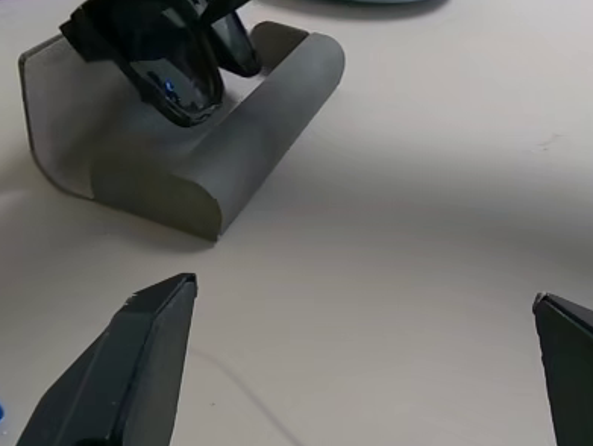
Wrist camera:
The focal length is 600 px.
The distance between the camera and point (x=3, y=229) comes out to 247 millimeters.
Point (x=99, y=102) lies at roughly 291 millimeters from the camera.
Comparing point (x=574, y=323) with point (x=452, y=272), the nearer to the camera is point (x=574, y=323).
Point (x=323, y=292) appears at a camera distance of 238 millimeters.
The Euclidean distance from point (x=452, y=272) to point (x=122, y=258) measures 137 millimeters.
